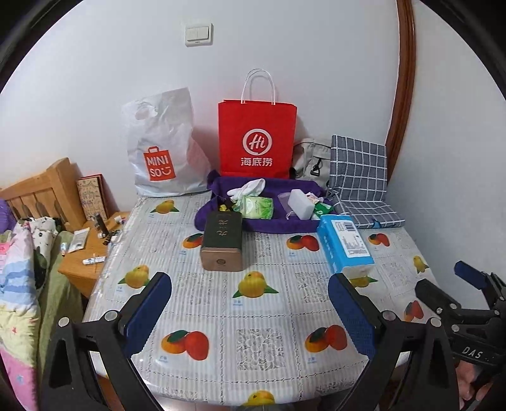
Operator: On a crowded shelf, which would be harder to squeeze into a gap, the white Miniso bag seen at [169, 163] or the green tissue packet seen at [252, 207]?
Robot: the white Miniso bag
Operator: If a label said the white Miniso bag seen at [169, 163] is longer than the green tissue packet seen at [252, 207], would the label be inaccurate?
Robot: no
